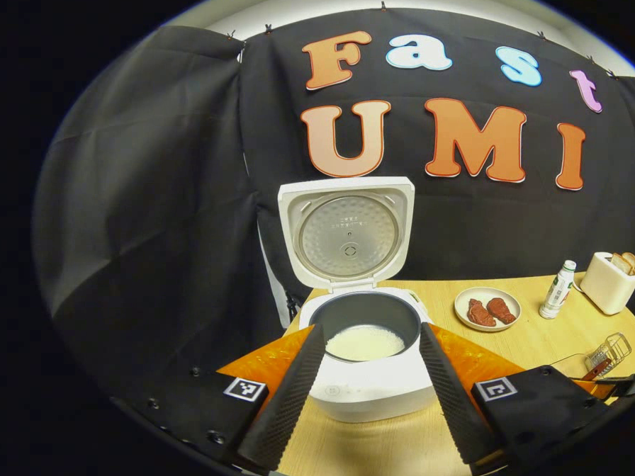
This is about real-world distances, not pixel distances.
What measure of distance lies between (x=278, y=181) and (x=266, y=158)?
0.421 ft

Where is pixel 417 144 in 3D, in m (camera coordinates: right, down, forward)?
(0.305, -0.344, 0.616)

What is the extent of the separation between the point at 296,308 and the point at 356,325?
84.4 centimetres

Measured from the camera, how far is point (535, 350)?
0.277 m

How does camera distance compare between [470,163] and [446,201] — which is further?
[446,201]

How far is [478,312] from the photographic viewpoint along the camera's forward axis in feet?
1.478

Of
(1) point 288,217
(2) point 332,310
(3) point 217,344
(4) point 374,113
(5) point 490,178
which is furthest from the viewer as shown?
(3) point 217,344

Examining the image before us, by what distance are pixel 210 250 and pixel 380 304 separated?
0.628m

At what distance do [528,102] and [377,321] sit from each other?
910mm

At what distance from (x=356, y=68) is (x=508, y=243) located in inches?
35.60

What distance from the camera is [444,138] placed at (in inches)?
22.24

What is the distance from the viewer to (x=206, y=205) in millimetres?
748

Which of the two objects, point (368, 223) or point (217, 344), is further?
point (217, 344)

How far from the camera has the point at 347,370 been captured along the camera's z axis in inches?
9.61

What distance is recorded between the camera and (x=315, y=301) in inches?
18.53

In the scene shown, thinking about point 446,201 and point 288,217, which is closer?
point 288,217

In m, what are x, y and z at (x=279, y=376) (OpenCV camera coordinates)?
(-0.022, 0.072, 0.087)

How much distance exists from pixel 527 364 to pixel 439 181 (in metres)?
0.658

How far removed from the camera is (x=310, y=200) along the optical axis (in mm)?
376

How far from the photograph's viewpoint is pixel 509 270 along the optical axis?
0.596 metres

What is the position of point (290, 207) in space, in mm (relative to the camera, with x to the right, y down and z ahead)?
(-46, -59, 381)

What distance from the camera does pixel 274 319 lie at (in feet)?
3.818

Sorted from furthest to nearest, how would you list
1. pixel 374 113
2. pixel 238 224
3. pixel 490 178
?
pixel 238 224 → pixel 374 113 → pixel 490 178
